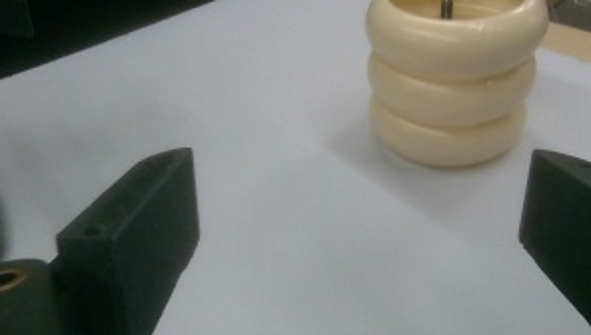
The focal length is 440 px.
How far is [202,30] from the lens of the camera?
1.593ft

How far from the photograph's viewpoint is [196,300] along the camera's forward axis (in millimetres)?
236

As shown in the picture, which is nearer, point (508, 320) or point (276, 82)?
point (508, 320)

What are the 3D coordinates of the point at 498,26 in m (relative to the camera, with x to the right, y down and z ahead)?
(0.104, -0.072, 0.214)

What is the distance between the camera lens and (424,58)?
0.227 meters

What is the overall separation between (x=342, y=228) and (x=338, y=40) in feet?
0.770

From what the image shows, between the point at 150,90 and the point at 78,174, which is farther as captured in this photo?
the point at 150,90

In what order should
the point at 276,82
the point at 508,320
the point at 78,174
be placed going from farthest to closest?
the point at 276,82 > the point at 78,174 > the point at 508,320

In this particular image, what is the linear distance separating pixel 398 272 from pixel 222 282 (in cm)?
9.5

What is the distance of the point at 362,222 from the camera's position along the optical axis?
257 mm

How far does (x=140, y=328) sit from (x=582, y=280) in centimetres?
7.9

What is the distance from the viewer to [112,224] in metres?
0.068

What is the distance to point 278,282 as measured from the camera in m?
0.236

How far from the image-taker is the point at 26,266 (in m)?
0.066

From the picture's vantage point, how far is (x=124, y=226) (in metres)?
0.068

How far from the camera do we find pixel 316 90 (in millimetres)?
366

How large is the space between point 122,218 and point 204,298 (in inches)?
7.06

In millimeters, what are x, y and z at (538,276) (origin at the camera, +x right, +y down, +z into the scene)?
(123, 55, 216)

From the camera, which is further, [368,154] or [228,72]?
[228,72]

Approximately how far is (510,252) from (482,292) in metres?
0.030

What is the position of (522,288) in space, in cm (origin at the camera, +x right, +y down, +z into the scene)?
(11.3, 6.0, 21.3)

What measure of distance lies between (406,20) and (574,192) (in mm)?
169

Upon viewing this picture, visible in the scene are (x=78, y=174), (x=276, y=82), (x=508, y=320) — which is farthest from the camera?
(x=276, y=82)
